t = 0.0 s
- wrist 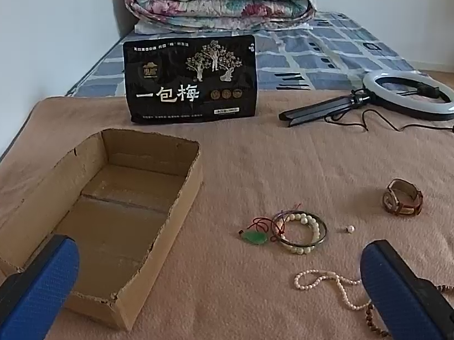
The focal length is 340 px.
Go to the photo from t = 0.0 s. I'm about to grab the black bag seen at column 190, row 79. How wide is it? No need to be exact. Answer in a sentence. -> Side to side, the width of the black bag seen at column 190, row 79 is about 154 millimeters.
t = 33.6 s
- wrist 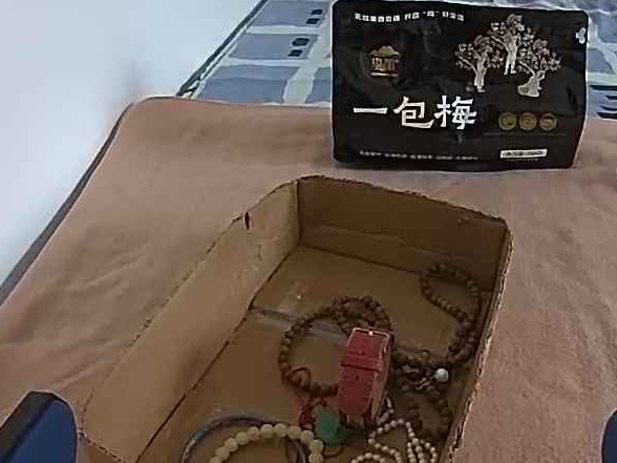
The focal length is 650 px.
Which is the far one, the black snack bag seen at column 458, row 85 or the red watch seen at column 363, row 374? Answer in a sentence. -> Comparing the red watch seen at column 363, row 374 and the black snack bag seen at column 458, row 85, the more distant object is the black snack bag.
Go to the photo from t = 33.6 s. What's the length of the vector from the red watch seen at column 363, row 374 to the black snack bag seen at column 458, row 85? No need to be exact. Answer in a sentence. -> Going straight from the red watch seen at column 363, row 374 to the black snack bag seen at column 458, row 85 covers 322 millimeters.
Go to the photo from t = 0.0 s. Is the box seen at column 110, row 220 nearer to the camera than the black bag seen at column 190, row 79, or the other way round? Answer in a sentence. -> Comparing the black bag seen at column 190, row 79 and the box seen at column 110, row 220, the smaller distance from the camera belongs to the box.
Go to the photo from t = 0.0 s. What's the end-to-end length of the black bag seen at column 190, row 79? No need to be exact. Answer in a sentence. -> In the real world, the longest dimension of the black bag seen at column 190, row 79 is about 235 millimeters.
